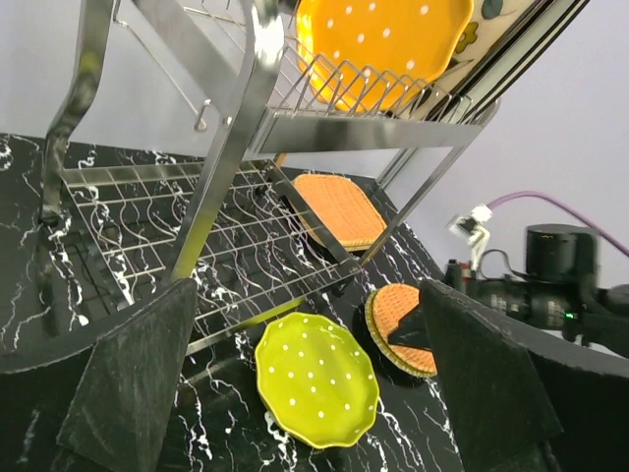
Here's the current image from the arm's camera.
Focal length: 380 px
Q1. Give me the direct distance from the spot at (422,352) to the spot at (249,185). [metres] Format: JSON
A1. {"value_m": 0.431}

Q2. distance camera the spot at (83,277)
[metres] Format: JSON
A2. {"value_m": 0.482}

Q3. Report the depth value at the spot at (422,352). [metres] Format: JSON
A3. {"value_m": 0.659}

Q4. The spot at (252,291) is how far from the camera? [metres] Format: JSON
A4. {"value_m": 0.603}

